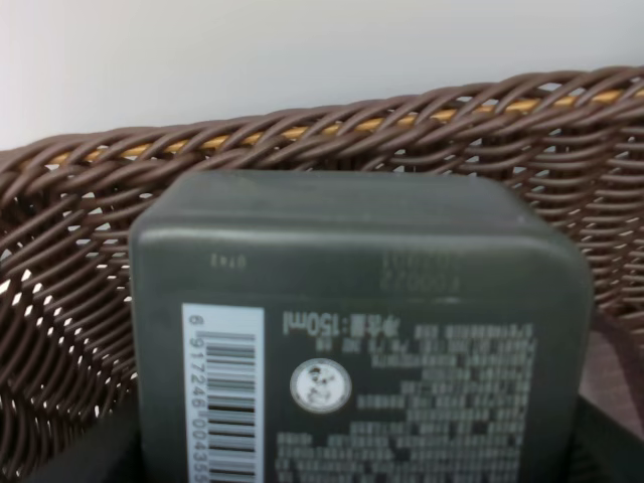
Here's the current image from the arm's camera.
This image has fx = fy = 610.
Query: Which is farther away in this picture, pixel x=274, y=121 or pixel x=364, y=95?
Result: pixel x=364, y=95
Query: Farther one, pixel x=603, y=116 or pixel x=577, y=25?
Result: pixel x=577, y=25
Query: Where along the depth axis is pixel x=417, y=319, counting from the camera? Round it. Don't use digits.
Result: eight centimetres
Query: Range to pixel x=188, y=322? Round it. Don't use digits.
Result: nine centimetres
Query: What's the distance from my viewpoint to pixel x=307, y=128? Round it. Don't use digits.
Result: twenty-one centimetres
